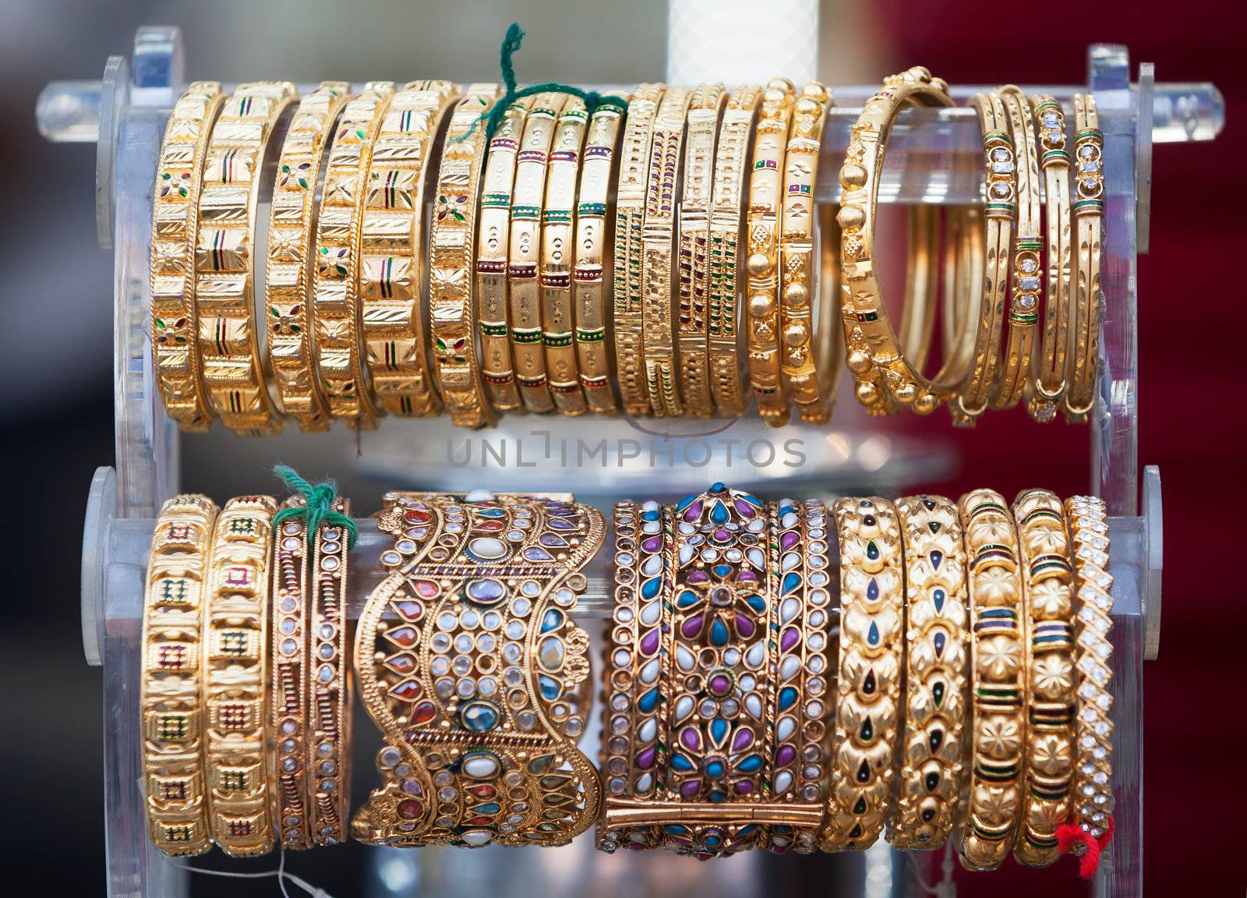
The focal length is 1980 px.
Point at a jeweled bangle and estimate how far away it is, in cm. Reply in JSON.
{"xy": [1047, 677], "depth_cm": 36.0}
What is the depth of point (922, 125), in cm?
39.0
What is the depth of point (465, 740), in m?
0.37
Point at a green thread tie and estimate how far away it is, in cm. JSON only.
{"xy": [530, 90], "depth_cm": 39.5}
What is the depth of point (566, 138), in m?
0.39
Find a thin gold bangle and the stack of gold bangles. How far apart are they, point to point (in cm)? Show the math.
Thin gold bangle: pixel (176, 677), depth ~ 36.1 cm
Stack of gold bangles: pixel (606, 255), depth ~ 38.7 cm
Difference across the image ~ 11.2 cm
Depth difference = 38.7 - 36.1 = 2.6 cm
Straight-line distance = sqrt(difference across the image**2 + depth difference**2) = sqrt(11.2**2 + 2.6**2) = 11.5 cm
